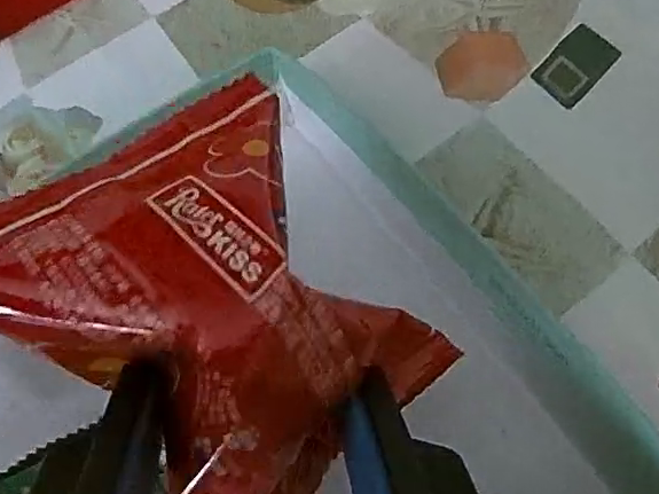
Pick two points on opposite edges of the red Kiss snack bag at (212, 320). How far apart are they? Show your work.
Actual span ~ 6.3 cm
Edge pixels: (88, 168), (329, 462)
Span in pixels = sqrt((329 - 88)**2 + (462 - 168)**2) = 380 px
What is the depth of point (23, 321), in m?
0.107
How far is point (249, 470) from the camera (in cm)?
10.1
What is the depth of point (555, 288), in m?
0.164
